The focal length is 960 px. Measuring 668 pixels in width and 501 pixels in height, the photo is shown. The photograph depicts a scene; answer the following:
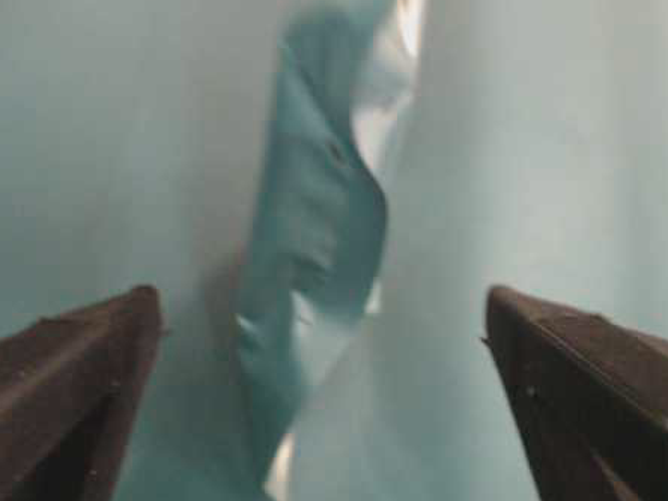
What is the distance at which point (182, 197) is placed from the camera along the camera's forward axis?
0.802 ft

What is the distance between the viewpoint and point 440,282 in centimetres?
24.5

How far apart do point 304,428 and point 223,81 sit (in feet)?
0.316

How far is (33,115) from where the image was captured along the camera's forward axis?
0.810 ft

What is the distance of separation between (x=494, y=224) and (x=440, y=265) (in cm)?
2.1

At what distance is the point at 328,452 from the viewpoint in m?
0.223

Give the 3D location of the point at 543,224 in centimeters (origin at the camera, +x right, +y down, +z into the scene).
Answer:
(5.7, -0.7, 25.7)

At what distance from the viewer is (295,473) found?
0.220 meters

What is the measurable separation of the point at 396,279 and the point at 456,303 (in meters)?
0.016

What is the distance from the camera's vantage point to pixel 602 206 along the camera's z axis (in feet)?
0.858

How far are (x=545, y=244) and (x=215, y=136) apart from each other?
3.62 inches

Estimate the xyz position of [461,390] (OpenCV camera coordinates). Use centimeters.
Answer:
(3.0, 3.4, 22.9)

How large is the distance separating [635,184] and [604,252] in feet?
0.081

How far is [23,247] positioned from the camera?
0.230 metres

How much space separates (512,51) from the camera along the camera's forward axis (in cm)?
28.6

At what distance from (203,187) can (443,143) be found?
0.068 meters

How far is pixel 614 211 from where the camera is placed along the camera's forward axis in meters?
0.261

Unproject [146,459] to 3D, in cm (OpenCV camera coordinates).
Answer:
(-4.2, 4.7, 21.6)
